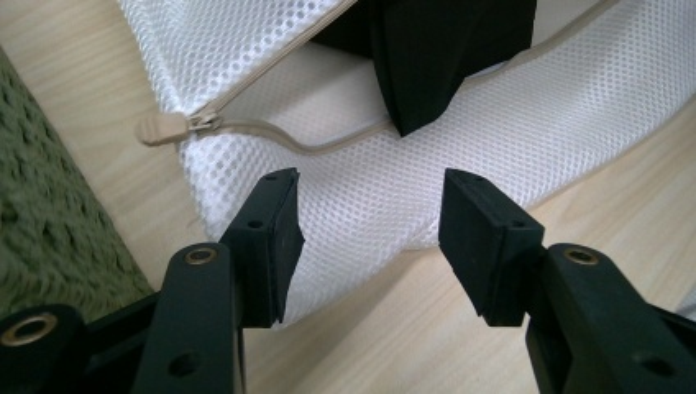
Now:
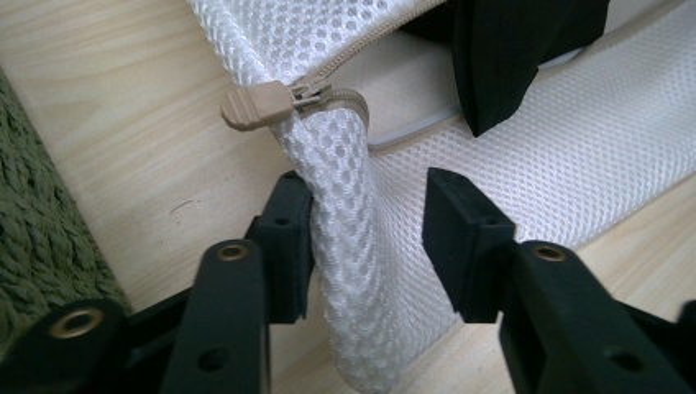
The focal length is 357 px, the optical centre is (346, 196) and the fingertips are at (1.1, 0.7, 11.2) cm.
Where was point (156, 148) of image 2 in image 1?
[173, 175]
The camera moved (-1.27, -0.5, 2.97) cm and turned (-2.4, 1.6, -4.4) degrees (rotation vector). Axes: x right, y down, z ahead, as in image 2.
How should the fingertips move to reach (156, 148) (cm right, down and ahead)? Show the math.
Same point in image 1: (173, 175)
Lens distortion: small
Without the rotation = (173, 175) rotated by (2.4, -1.6, 4.4) degrees = (163, 146)
Shift in x = 163 - 156 = 7 px, too small to triangulate
Estimated depth ~ 14.3 cm
Right of the camera = (x - centre x) * depth / focal length = (156 - 346) * 14.3 / 357 = -7.6 cm
Down from the camera = (y - centre y) * depth / focal length = (148 - 196) * 14.3 / 357 = -1.9 cm
Offset = (right, down, depth) - fingertips = (-7.6, -1.9, 14.3) - (1.1, 0.7, 11.2) = (-8.7, -2.6, 3.1) cm
Is that point where the fingertips would close? no
